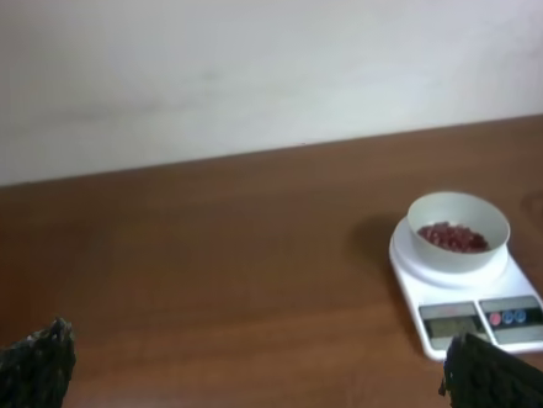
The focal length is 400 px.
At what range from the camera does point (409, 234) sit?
1.811 feet

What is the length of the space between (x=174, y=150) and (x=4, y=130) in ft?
1.058

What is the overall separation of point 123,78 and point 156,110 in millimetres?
81

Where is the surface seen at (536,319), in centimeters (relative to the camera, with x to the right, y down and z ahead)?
(30.7, 13.4, 46.1)

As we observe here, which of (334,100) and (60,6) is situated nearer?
(60,6)

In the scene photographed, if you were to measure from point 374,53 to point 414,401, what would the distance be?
23.38 inches

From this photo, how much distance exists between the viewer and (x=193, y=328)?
1.681 ft

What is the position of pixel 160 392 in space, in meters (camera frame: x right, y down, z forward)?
(-0.126, 0.214, 0.449)

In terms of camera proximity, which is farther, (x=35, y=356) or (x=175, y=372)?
(x=175, y=372)

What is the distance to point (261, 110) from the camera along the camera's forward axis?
2.607 feet

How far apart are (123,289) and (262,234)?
0.224 m

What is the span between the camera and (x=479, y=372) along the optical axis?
0.084 metres

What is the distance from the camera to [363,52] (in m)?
0.748

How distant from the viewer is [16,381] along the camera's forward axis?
72 mm

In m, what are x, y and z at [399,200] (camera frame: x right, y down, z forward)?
(0.217, -0.006, 0.683)

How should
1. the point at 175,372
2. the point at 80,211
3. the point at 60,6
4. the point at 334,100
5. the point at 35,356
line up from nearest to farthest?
the point at 35,356
the point at 175,372
the point at 60,6
the point at 80,211
the point at 334,100

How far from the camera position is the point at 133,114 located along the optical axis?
0.771 meters

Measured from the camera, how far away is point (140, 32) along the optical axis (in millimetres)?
686

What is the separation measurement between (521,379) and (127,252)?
62.7cm

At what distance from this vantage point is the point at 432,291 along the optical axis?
49.8 centimetres

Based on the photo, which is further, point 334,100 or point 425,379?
point 334,100

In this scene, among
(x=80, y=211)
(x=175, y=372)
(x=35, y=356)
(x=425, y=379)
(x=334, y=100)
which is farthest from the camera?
(x=334, y=100)

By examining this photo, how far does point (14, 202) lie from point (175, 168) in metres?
0.318
